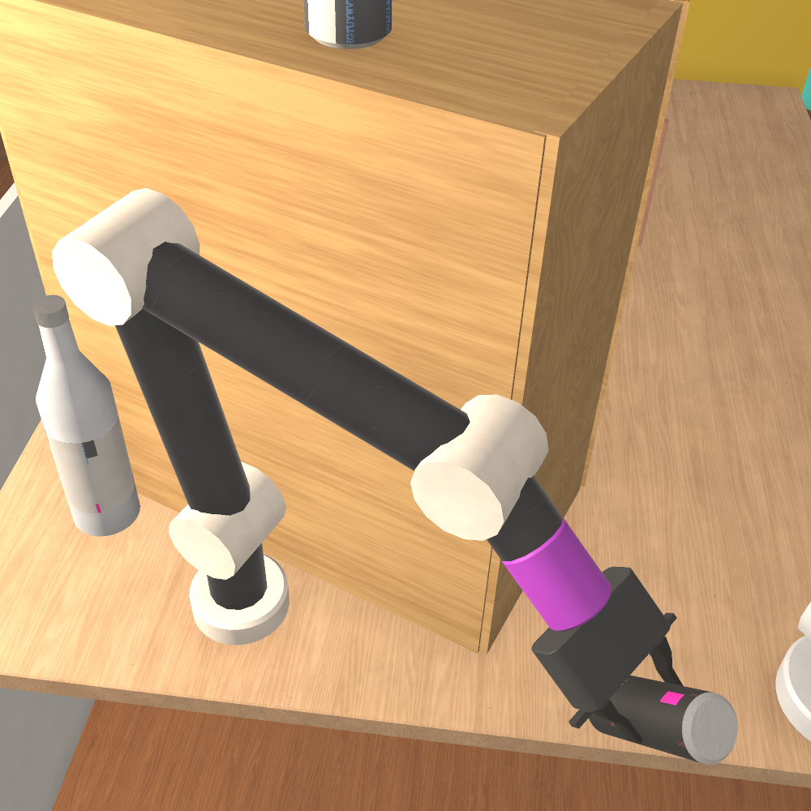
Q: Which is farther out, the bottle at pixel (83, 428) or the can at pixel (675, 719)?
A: the bottle
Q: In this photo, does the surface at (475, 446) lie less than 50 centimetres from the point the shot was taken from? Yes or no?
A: no
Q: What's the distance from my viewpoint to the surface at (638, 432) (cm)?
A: 126.1 centimetres
